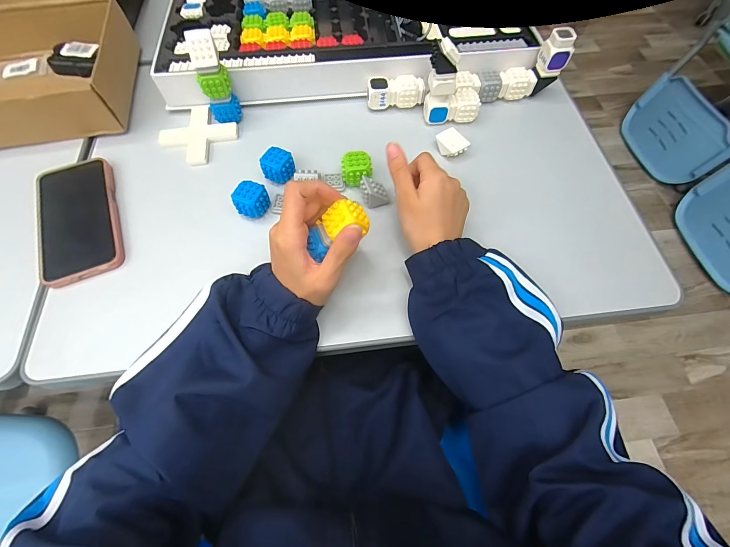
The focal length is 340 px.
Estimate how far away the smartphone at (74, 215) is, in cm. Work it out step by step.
Edge pixels: (79, 162), (79, 281)
Actual span across the view ~ 14.4 cm
Apparent span = 281 - 162 = 119 px
Distance = focal length * actual span / apparent span = 340 * 14.4 / 119 = 41.1 cm
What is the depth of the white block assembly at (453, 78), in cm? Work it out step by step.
Edge pixels: (368, 79), (558, 76)
Actual span across the view ~ 25.7 cm
Apparent span = sqrt((558 - 368)**2 + (79 - 76)**2) = 190 px
Distance = focal length * actual span / apparent span = 340 * 25.7 / 190 = 46.0 cm
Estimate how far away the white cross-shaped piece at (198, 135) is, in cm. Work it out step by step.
Edge pixels: (186, 162), (236, 123)
Actual span across the view ~ 8.8 cm
Apparent span = sqrt((236 - 186)**2 + (162 - 123)**2) = 63 px
Distance = focal length * actual span / apparent span = 340 * 8.8 / 63 = 47.5 cm
